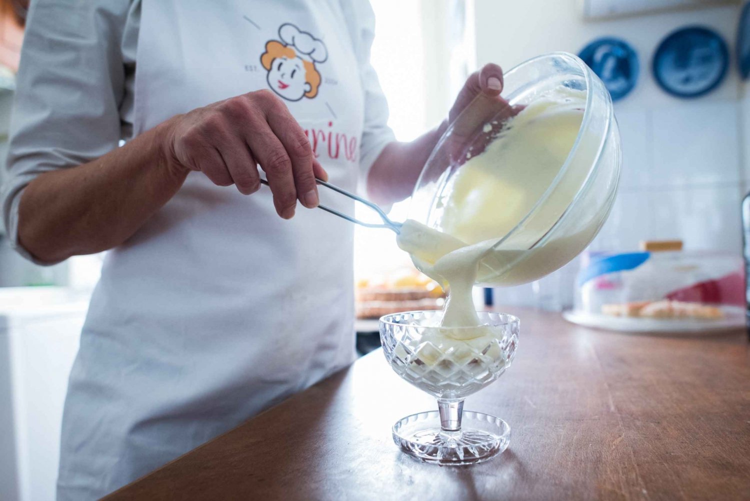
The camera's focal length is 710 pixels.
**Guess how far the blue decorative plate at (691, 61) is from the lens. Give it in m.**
1.49

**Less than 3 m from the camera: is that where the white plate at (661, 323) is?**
yes

